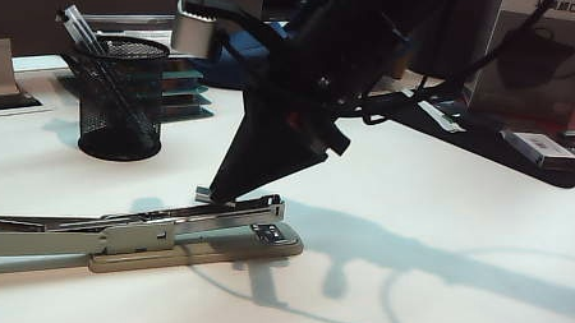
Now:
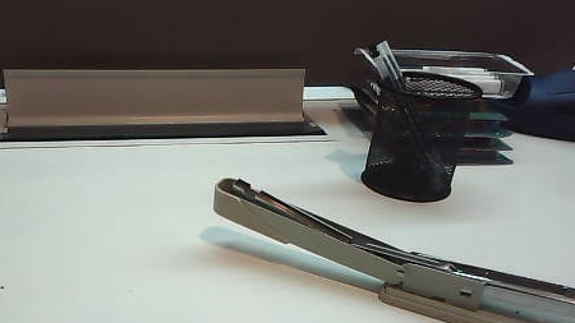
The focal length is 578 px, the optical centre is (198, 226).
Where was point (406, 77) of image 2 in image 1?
[107, 41]
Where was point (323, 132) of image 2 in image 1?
[39, 102]
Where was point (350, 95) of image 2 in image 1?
[63, 63]
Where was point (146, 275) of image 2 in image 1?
out of view
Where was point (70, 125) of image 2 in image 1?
out of view
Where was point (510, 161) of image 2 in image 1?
[211, 114]
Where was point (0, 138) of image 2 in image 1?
out of view
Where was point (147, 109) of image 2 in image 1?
out of view
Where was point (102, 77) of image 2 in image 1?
out of view
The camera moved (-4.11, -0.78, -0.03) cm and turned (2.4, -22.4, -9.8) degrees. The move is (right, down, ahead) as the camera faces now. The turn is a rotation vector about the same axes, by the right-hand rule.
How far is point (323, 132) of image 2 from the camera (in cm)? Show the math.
Same point in image 1: (39, 102)
Lens distortion: small
Without the rotation = (39, 102) rotated by (-2.4, 22.4, 9.8) degrees = (289, 124)
Parallax in x = 289 - 323 = -34 px
Pixels from centre = 289 - 198 = 91 px
Depth = (focal length · move right - pixels from centre · move ahead) / parallax = (578 · (-4.11) - 91 · (-0.03)) / (-34) = (-2375.58 - (-2.73)) / (-34) = -2372.85 / (-34) = 69.8 cm
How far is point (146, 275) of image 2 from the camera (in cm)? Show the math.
Same point in image 1: out of view, so can't triangulate
Estimated depth ≈ 41.6 cm
